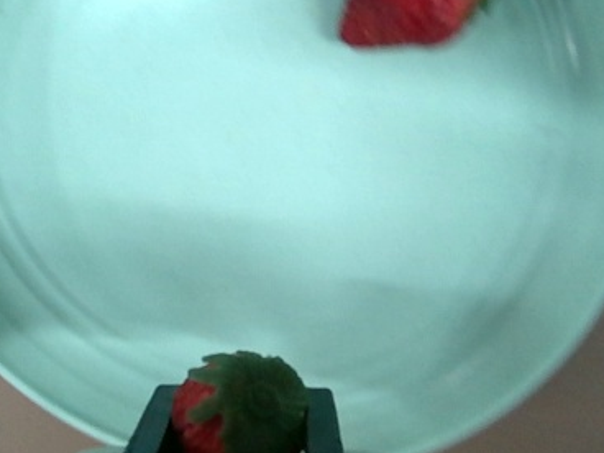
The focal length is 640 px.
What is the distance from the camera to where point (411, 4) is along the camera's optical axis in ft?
0.45

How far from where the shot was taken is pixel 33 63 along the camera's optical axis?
16.9 centimetres

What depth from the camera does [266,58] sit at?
16.4cm

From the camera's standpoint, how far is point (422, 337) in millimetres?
189

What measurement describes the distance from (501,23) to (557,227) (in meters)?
0.05

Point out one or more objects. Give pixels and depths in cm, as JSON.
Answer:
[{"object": "plate", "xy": [245, 184], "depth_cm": 17.9}]

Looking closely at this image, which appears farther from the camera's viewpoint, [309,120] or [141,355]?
[141,355]

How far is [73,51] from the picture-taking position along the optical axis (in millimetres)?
168

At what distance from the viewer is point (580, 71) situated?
0.15 m

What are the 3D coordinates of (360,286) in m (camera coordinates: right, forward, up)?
(0.017, 0.187, -0.017)

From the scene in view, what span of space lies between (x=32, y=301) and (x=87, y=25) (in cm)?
8.6

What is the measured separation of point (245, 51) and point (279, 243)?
0.06m

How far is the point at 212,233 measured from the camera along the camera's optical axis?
0.612 ft

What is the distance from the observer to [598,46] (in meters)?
0.14

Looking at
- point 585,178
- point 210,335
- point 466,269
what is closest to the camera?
point 585,178

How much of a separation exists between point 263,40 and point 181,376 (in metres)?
0.11

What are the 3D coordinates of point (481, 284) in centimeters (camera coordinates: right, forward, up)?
(5.0, 17.9, -1.6)
